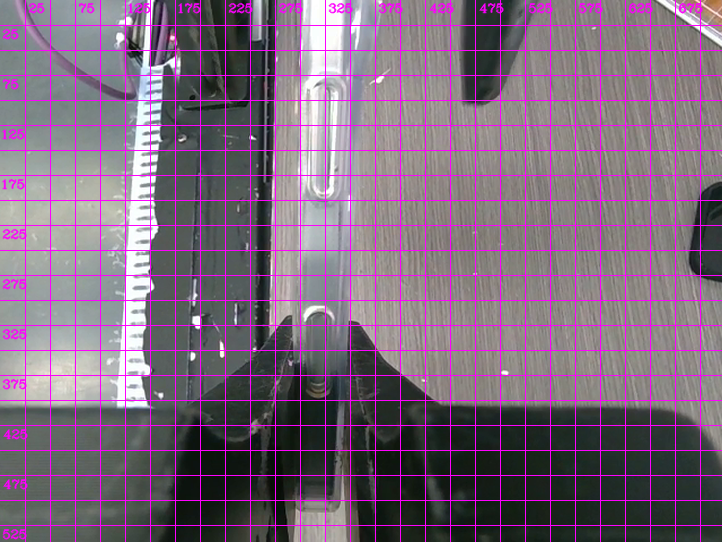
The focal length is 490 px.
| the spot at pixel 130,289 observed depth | 43.4 centimeters |
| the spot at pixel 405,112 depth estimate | 43.9 centimeters |
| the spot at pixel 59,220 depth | 45.8 centimeters |
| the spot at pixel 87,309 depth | 43.5 centimeters |
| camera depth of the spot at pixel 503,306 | 39.5 centimeters |
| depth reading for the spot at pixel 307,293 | 9.3 centimeters |
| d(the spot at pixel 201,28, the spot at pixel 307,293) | 5.4 centimeters |
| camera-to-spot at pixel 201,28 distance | 9.0 centimeters |
